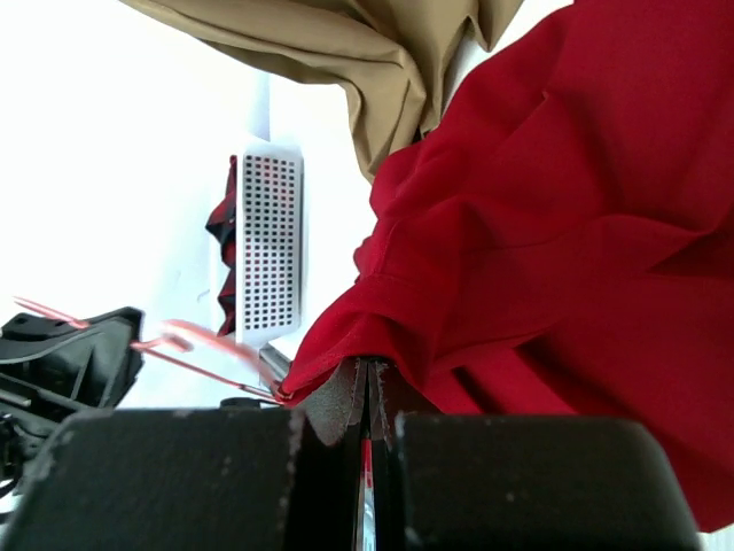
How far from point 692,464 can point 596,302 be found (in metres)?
0.083

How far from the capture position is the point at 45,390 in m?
0.373

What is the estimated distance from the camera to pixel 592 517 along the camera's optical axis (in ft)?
0.113

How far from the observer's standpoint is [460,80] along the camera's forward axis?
1.187 ft

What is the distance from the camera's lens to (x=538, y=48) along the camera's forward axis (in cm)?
24.2

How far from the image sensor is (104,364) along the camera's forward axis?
0.348 meters

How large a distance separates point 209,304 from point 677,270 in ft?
2.783

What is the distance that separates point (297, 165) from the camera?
0.667 m

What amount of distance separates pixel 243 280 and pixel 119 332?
292 mm

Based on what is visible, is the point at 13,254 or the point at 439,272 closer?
the point at 439,272

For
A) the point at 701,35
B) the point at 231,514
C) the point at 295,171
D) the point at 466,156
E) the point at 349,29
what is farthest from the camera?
the point at 295,171

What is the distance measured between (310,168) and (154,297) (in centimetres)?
43.5

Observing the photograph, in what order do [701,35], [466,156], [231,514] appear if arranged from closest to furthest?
[231,514]
[701,35]
[466,156]

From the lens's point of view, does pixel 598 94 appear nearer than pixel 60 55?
Yes

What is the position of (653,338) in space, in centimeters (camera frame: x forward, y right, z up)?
(21.9, 13.8, -2.9)

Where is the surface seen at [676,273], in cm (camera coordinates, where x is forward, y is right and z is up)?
(21.4, 14.6, 0.2)

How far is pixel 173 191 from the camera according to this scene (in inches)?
33.49

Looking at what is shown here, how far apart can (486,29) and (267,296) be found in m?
0.459

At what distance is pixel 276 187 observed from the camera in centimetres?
64.8

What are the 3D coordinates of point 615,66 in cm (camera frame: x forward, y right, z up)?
(21.0, 11.5, 10.1)

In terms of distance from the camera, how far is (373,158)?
0.463 meters

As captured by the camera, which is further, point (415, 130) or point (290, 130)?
point (290, 130)

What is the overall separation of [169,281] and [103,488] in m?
0.917
